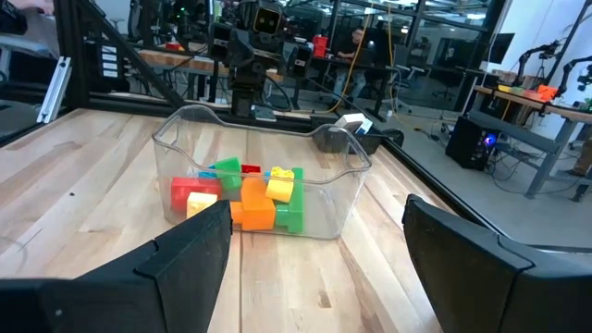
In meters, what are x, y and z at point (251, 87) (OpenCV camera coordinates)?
(-0.099, -0.181, 0.700)

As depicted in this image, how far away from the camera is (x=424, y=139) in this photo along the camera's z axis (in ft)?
13.005

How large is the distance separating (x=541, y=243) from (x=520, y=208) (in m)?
0.519

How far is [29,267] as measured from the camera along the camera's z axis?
276 millimetres

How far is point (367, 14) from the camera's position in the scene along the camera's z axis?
4128mm

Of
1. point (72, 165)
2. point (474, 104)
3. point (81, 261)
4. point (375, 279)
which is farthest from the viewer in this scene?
point (474, 104)

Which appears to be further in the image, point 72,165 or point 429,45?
point 429,45

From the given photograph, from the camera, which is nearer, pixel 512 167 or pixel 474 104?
pixel 512 167

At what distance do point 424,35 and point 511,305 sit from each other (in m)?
5.375

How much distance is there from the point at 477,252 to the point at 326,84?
4541 millimetres

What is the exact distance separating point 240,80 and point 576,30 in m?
4.014

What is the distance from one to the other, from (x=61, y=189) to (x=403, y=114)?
16.639 feet

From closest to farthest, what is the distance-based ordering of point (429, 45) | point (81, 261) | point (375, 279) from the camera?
point (81, 261)
point (375, 279)
point (429, 45)

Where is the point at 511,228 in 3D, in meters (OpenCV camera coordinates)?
(1.600, 0.468, 2.195)

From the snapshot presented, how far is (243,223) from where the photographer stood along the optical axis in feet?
1.201

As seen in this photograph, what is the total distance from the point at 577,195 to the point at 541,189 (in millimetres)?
296

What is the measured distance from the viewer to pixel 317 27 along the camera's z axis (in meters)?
3.957

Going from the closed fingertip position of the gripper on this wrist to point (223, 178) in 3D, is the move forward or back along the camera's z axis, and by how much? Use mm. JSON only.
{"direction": "forward", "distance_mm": 229}

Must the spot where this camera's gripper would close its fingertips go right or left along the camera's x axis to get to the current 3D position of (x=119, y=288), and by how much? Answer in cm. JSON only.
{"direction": "left", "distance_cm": 3.8}

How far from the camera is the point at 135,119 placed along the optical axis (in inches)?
25.82

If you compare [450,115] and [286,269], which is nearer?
[286,269]

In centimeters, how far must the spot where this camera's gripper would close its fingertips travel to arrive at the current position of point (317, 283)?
24.4

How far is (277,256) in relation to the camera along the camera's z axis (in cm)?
35.1

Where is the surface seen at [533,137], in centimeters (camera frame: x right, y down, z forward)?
(228.8, -26.7, 284.6)

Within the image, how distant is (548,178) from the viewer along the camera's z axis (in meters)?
2.932

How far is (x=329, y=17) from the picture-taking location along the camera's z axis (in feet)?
12.972

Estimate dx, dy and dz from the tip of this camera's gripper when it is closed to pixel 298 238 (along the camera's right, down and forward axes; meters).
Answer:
(-0.005, 0.074, 0.274)
